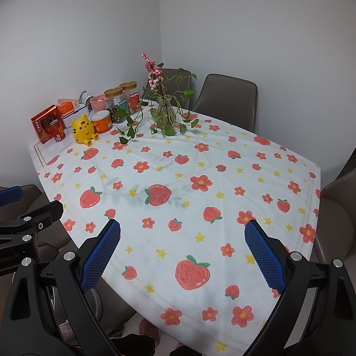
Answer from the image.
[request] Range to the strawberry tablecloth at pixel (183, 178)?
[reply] 539 mm
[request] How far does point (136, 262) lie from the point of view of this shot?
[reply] 360 mm
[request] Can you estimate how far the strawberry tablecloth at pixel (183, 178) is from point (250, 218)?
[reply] 241 mm
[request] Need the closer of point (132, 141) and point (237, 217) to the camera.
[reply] Point (237, 217)
